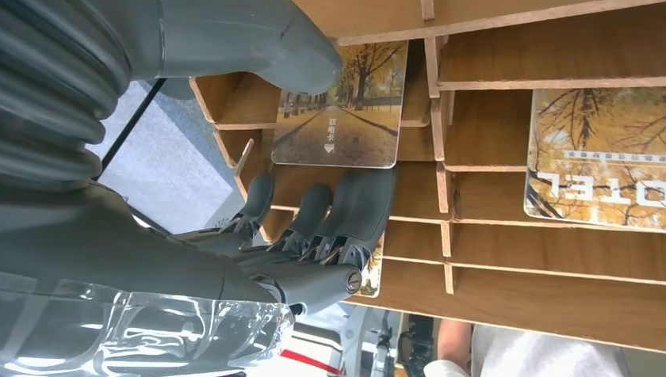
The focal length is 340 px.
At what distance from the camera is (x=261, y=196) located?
0.168 meters

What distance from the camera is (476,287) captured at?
0.570 ft

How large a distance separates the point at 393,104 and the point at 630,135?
0.080m

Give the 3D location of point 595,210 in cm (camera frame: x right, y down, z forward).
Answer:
(8.6, 0.7, 11.1)

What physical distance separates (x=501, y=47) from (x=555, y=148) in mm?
40

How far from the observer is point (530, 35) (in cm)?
11.7

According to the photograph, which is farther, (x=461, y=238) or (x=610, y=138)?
(x=461, y=238)

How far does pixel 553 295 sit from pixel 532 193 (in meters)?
0.077

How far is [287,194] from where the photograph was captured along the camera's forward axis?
6.93 inches

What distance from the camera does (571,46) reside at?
111 millimetres

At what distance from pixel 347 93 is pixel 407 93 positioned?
24 mm

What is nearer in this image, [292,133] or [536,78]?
[536,78]

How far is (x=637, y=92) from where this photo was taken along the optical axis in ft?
0.381

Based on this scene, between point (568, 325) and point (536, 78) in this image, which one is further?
point (568, 325)

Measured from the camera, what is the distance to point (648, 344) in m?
0.145

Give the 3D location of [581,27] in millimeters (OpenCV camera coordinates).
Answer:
(84, -54, 115)

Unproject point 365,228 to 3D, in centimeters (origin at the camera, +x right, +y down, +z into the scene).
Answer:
(1.3, 1.6, 13.6)

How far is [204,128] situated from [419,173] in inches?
66.06

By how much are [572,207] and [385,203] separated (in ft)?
0.212

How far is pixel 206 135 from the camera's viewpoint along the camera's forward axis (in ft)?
5.638

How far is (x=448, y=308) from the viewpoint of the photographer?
17.2 centimetres
